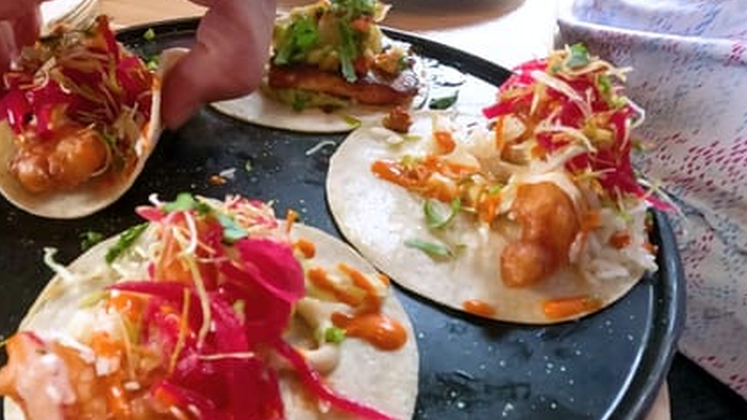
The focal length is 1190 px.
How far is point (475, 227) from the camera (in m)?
0.469
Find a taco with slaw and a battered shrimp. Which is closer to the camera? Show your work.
Taco with slaw: pixel (505, 197), depth ≈ 46.5 cm
Battered shrimp: pixel (89, 404), depth ≈ 35.2 cm
Comparison: 35.2 < 46.5
Closer: battered shrimp
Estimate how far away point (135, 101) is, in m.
0.495
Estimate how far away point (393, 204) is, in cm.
47.8
